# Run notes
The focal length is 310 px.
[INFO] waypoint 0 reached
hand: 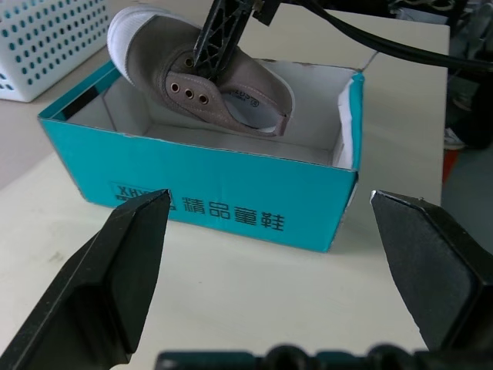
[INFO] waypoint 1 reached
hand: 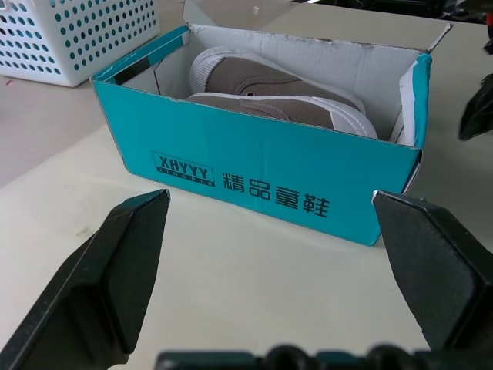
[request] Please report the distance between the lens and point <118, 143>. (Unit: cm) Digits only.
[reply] 21.9
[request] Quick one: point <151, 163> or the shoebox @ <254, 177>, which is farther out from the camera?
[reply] point <151, 163>
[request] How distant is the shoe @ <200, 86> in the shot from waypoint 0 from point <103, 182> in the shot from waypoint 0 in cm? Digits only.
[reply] 9.7
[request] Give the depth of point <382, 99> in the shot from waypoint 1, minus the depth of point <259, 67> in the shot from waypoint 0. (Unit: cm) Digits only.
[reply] 4.0
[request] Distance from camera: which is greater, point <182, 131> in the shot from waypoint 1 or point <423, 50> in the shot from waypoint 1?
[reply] point <423, 50> in the shot from waypoint 1
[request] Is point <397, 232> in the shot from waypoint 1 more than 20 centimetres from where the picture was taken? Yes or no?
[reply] No
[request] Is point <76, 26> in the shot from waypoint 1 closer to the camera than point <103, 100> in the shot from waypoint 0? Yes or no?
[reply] No
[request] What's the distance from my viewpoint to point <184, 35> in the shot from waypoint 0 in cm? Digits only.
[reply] 18.5
